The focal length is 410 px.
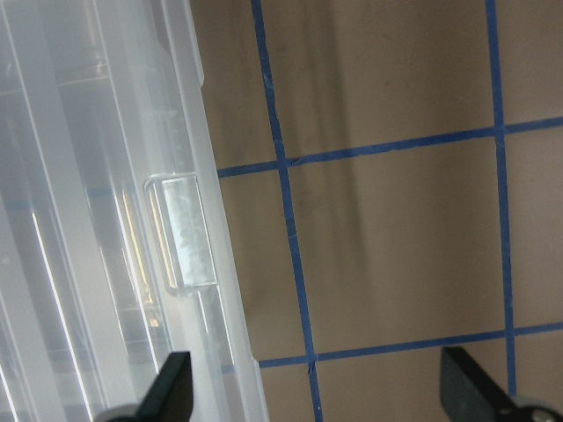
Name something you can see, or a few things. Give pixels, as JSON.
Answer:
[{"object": "handle notch", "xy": [185, 233]}]

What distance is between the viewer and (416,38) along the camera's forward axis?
426 mm

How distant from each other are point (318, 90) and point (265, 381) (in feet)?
1.15

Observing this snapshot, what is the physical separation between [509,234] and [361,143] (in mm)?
199

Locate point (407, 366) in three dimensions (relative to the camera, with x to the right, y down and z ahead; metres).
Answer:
(0.151, 0.188, 0.496)

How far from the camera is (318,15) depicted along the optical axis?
1.390 feet

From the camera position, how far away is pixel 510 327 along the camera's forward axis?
483 mm

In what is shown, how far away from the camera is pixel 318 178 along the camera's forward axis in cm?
45.5

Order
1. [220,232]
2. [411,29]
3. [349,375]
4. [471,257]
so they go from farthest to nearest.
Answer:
[349,375]
[471,257]
[411,29]
[220,232]

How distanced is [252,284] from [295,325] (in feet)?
0.24

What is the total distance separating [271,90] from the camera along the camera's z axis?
1.439ft

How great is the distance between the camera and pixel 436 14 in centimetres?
42.1

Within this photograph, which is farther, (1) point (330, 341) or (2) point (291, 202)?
(1) point (330, 341)

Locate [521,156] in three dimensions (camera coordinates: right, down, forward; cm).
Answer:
(26.0, -5.9, 44.6)

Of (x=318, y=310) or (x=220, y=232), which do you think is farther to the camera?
(x=318, y=310)

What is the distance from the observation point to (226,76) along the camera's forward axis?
436 mm

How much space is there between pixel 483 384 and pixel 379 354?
1.313 ft

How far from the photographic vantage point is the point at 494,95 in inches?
17.11
